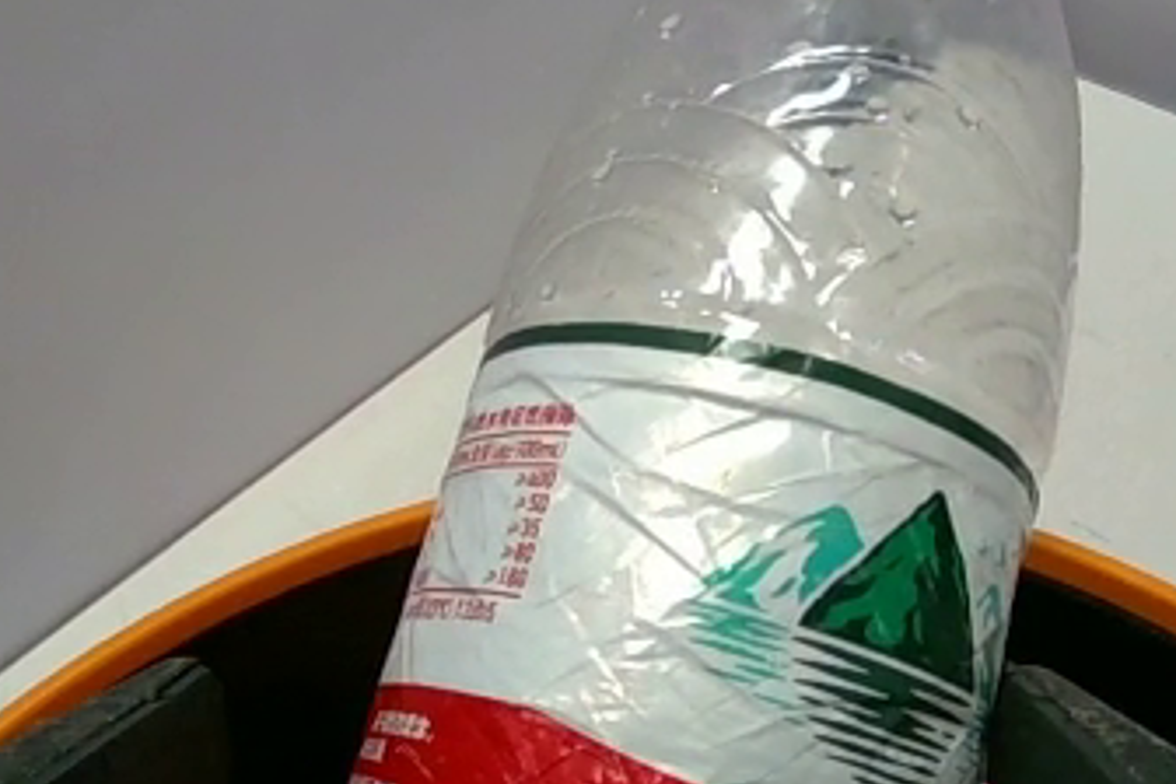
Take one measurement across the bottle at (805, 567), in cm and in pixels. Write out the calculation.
True size ≈ 5.7 cm
Edges: (442, 488), (1006, 611)
Size in the image = √((1006 − 442)² + (611 − 488)²) = 577 px
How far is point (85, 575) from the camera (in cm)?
49.5
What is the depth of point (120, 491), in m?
0.49
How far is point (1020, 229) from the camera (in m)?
0.14
